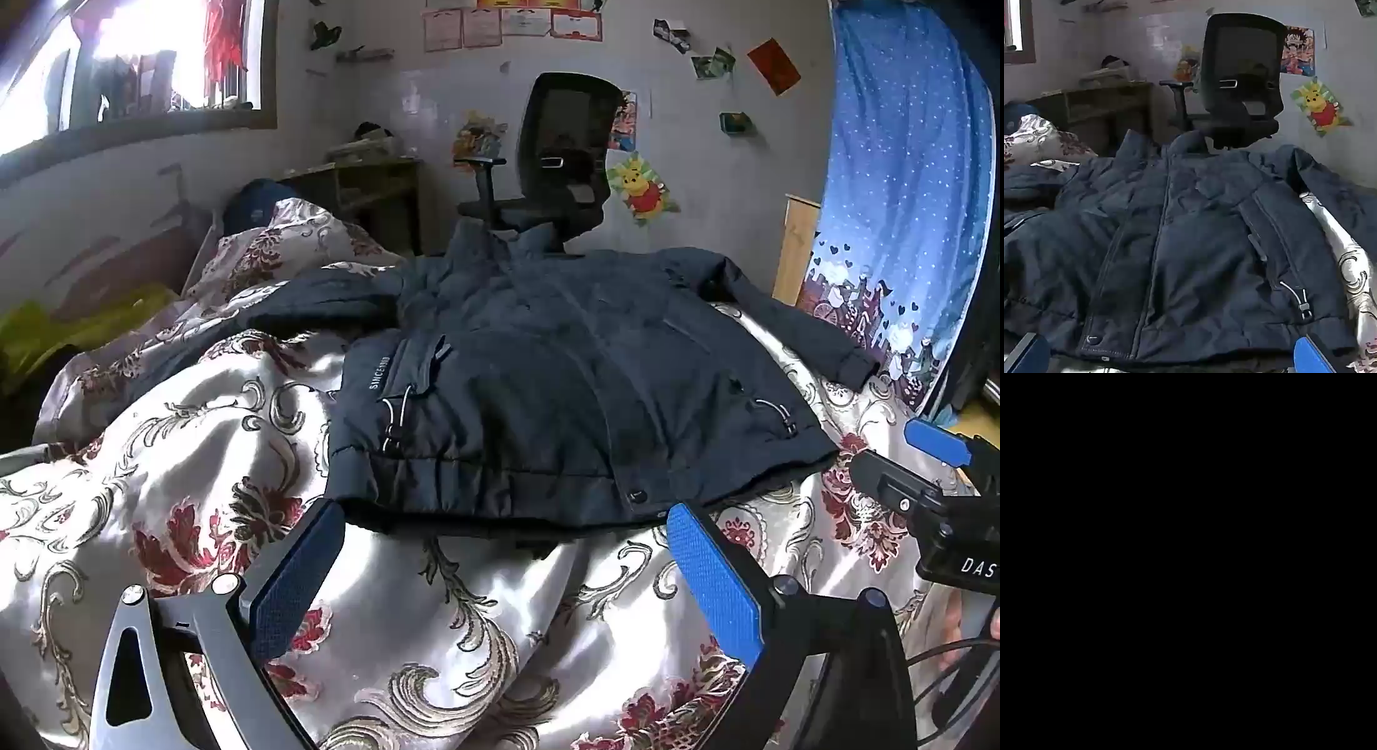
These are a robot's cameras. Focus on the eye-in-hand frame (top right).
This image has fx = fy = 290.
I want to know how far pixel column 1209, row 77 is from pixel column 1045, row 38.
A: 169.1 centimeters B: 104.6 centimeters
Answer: B
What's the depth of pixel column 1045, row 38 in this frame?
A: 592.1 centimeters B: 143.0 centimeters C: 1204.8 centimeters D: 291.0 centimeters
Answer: B
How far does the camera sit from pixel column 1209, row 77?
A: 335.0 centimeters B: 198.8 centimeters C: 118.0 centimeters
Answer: C
